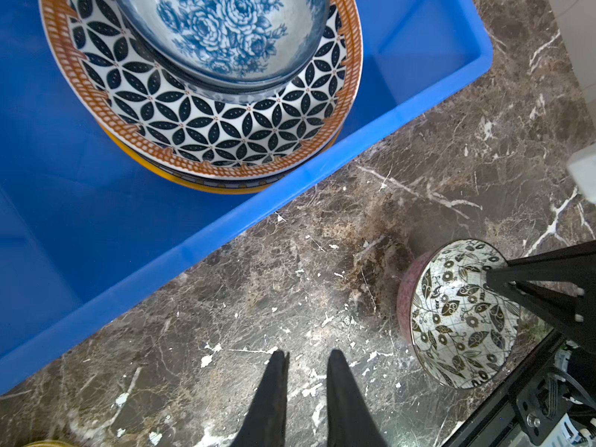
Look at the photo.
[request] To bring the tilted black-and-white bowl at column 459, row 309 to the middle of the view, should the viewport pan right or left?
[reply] right
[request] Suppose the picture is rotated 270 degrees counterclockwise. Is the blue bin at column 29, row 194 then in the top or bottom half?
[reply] top
